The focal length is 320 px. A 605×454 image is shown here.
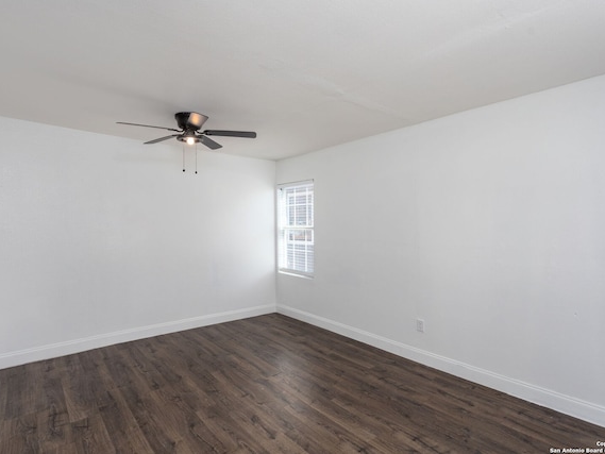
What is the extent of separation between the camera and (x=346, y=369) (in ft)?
10.3

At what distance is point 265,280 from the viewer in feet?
17.0

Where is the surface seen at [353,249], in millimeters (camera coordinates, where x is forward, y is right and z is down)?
(4050, 635, 279)

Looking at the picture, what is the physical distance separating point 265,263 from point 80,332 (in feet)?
8.27

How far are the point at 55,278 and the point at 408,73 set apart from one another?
3919 millimetres

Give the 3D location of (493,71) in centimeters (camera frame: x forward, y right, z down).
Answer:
(223, 131, -106)

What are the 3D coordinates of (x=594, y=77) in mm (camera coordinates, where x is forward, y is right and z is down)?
(2300, 2061, -1057)

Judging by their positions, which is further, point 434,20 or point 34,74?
point 34,74

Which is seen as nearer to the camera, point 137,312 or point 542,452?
point 542,452

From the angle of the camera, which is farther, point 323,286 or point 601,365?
point 323,286

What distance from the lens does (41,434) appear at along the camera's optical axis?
2.20m

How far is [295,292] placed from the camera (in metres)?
4.93

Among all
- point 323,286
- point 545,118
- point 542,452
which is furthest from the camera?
point 323,286

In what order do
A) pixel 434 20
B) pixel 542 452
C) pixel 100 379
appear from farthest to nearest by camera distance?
pixel 100 379
pixel 542 452
pixel 434 20

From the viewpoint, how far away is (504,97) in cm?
266

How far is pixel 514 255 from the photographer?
269 centimetres

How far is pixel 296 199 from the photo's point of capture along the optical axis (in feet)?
16.6

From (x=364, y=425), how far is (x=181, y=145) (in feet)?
12.1

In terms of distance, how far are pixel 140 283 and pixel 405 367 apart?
3197 mm

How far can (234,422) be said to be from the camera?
7.58ft

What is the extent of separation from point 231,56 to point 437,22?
1189 mm

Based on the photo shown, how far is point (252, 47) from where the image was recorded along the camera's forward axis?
6.25 ft

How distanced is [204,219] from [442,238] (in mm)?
3067
